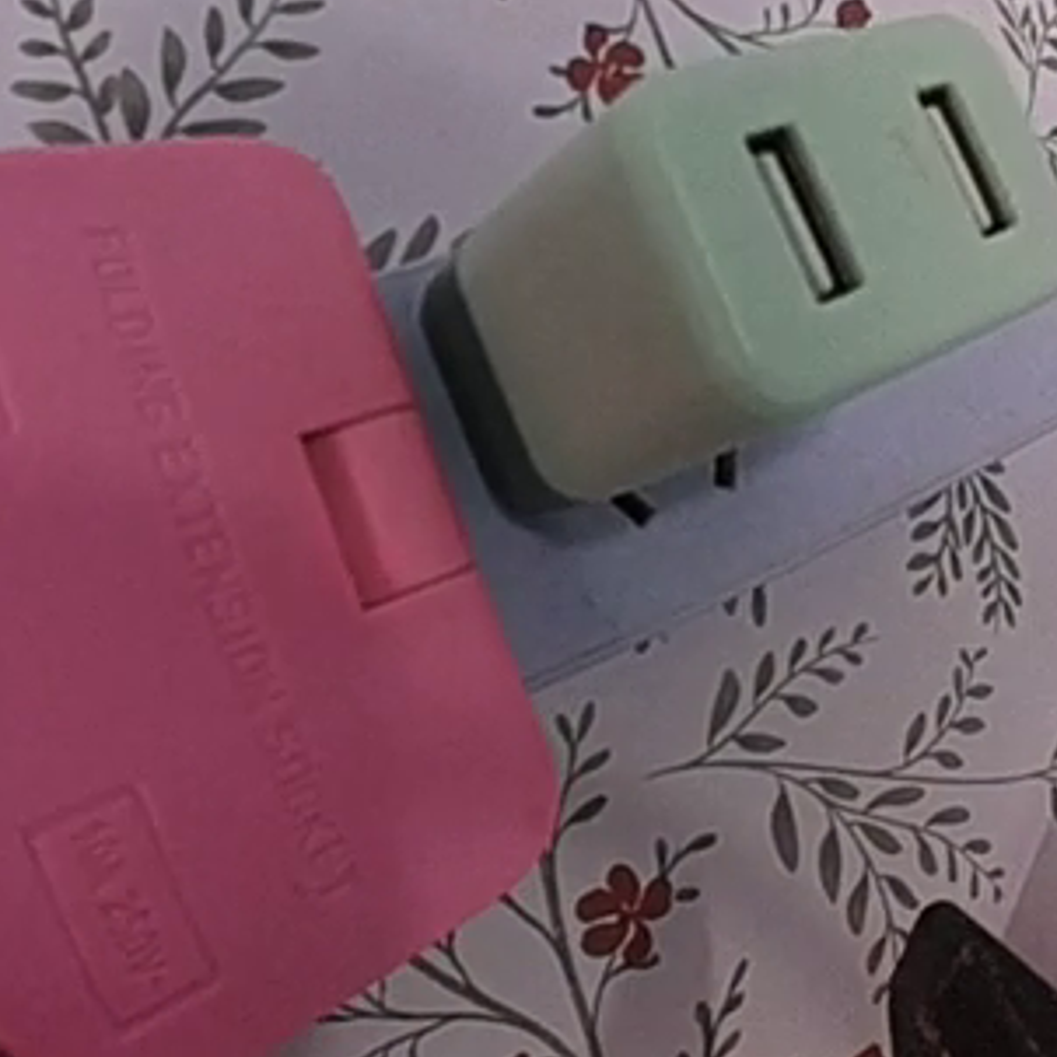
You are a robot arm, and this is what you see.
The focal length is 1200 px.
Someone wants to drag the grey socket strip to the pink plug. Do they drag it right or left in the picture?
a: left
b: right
a
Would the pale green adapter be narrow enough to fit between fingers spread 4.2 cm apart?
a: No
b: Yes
b
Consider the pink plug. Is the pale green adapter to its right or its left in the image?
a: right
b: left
a
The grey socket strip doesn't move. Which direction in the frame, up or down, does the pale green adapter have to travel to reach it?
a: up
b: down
b
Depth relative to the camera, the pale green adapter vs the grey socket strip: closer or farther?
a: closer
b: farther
a
